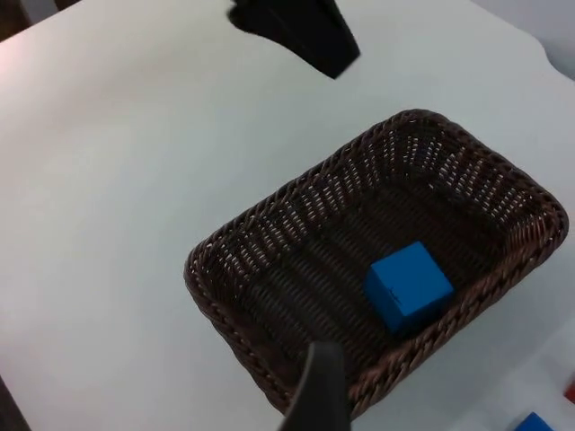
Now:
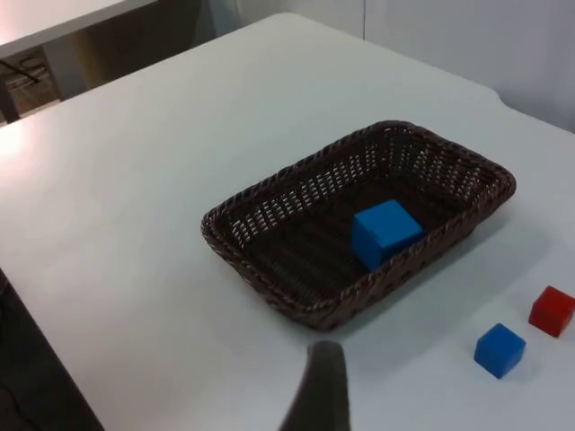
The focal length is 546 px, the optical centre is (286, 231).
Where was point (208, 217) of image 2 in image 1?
[194, 260]
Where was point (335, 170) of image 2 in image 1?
[346, 178]
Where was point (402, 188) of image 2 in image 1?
[424, 192]
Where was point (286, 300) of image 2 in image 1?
[288, 398]
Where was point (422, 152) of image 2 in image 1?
[453, 155]
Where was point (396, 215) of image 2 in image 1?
[422, 267]
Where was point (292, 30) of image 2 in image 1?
out of view
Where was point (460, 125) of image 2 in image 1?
[497, 97]
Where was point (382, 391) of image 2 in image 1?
out of view
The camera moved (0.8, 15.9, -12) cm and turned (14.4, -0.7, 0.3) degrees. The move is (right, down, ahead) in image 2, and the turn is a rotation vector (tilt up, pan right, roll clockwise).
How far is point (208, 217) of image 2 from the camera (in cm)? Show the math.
Match in image 1: (194, 260)
Lens distortion: small
With the camera's turn undone = (194, 260) rotated by (-14.4, 0.7, -0.3) degrees = (197, 403)
Parallax in y = 403 − 217 = 186 px
Pixels from centre = 403 − 231 = 172 px
Depth = (focal length × move down − pixels from centre × move ahead) / parallax = (546 × 15.9 − 172 × (-12)) / 186 = (8681.4 − (-2064)) / 186 = 10745.4 / 186 = 57.8 cm
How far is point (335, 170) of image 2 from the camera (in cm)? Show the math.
Match in image 1: (346, 178)
Lens distortion: small
With the camera's turn undone = (346, 178) rotated by (-14.4, 0.7, -0.3) degrees = (353, 316)
Parallax in y = 316 − 170 = 146 px
Pixels from centre = 316 − 231 = 85 px
Depth = (focal length × move down − pixels from centre × move ahead) / parallax = (546 × 15.9 − 85 × (-12)) / 146 = (8681.4 − (-1020)) / 146 = 9701.4 / 146 = 66.4 cm
